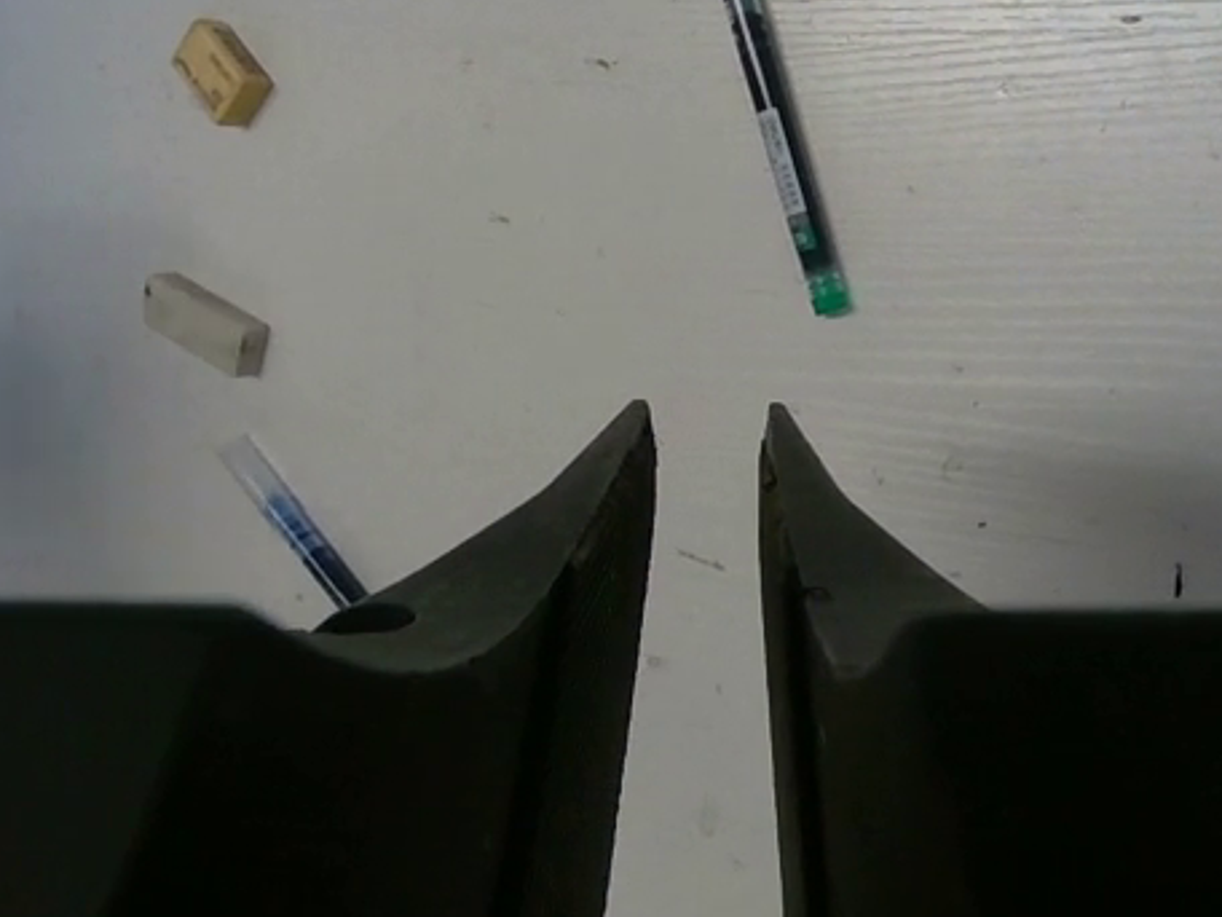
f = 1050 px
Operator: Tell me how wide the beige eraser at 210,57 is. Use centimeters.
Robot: 2.5 cm
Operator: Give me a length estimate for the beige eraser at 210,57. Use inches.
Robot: 1.5 in
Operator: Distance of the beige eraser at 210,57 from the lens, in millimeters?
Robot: 369 mm
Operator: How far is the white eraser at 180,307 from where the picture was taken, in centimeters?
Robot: 39.3 cm
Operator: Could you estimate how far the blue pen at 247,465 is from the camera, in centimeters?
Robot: 40.3 cm
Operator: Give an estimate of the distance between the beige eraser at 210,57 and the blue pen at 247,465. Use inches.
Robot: 6.0 in
